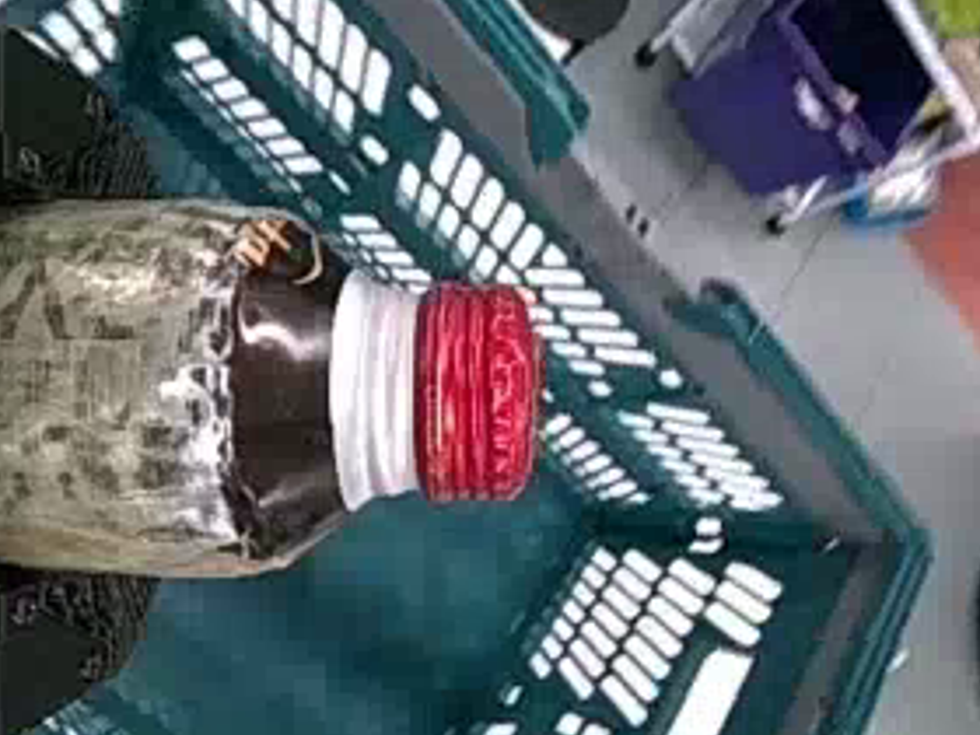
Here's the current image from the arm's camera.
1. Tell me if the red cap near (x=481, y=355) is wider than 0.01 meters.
yes
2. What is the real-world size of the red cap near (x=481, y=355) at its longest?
about 0.038 meters
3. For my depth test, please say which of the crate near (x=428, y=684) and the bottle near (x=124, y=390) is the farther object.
the crate
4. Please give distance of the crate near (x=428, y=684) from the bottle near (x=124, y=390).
about 0.428 meters
